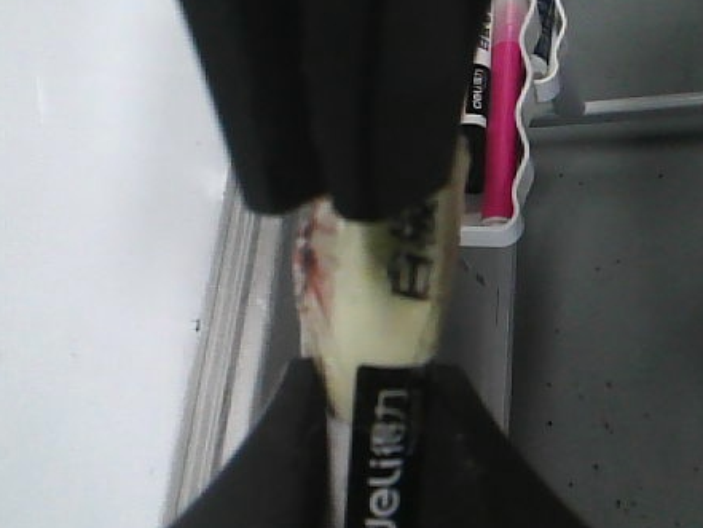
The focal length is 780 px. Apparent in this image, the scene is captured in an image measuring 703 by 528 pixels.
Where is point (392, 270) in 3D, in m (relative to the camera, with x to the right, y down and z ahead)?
(0.005, 0.001, 0.089)

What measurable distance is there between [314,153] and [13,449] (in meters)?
0.140

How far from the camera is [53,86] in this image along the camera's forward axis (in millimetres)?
204

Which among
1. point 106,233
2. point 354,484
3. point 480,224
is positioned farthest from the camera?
point 480,224

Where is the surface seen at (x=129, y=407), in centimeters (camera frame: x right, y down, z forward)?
(-5.3, 3.4, 19.6)

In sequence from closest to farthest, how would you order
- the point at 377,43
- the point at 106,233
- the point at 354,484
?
the point at 377,43
the point at 354,484
the point at 106,233

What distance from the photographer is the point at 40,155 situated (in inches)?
7.86

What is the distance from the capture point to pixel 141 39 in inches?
8.40

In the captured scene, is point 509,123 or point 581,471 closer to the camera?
point 509,123

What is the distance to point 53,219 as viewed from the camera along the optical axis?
198 millimetres

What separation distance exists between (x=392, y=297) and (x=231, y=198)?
0.427 feet

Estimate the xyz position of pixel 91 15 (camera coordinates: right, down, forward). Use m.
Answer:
(-0.070, -0.067, 0.210)

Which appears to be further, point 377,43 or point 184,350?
point 184,350

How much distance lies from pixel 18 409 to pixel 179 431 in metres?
0.037

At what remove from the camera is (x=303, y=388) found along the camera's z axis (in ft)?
0.337

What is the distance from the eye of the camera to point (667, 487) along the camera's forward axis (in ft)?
3.065

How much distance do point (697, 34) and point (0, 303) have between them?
1077 mm

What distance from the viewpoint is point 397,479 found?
95mm

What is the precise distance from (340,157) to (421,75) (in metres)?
0.011

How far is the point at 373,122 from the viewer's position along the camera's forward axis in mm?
70

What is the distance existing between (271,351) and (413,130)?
143 mm

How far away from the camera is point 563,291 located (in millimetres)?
1044

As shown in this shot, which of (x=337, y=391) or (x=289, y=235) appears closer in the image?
(x=337, y=391)
